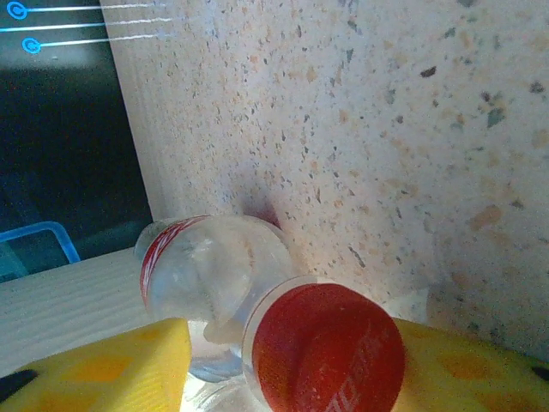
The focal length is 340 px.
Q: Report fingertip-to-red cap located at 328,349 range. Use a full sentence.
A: Measured from the fingertips, the red cap located at 328,349 is 1.1 inches away.
